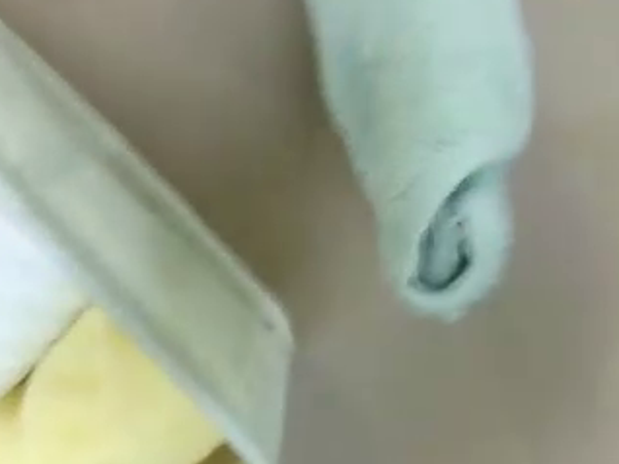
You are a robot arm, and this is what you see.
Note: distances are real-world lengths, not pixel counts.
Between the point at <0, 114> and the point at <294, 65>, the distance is 143 mm.
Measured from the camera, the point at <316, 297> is 345 mm away.
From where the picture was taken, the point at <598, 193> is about 336 mm away.
